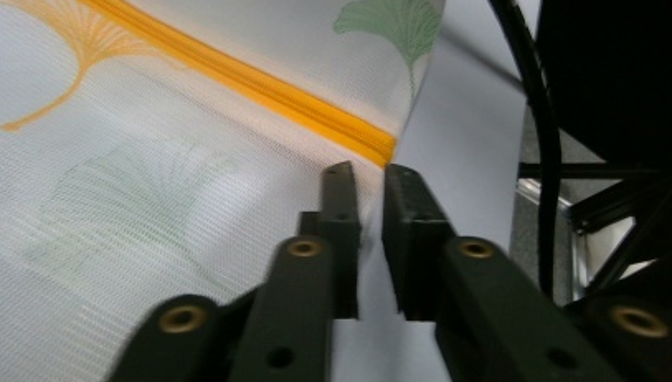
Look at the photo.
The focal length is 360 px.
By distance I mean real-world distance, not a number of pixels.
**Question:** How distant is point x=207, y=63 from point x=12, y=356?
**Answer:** About 90 mm.

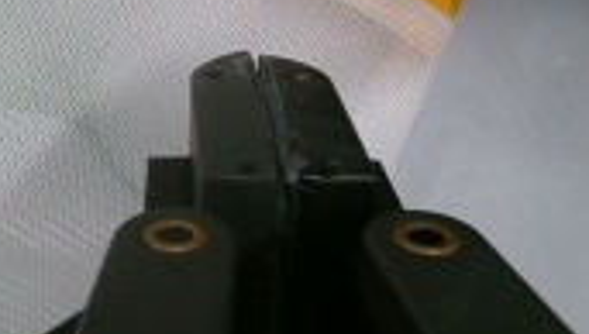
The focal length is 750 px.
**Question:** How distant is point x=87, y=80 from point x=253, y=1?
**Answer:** About 33 mm.

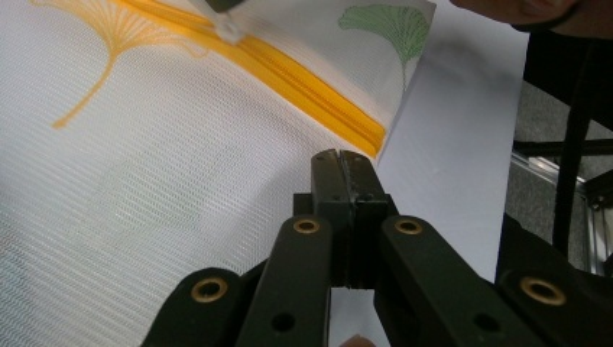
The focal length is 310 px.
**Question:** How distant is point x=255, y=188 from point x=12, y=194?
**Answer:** About 72 mm.

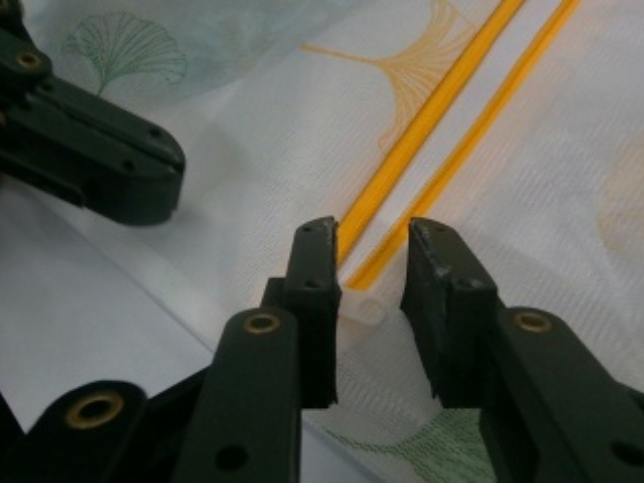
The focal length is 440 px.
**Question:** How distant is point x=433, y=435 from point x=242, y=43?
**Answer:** About 154 mm.

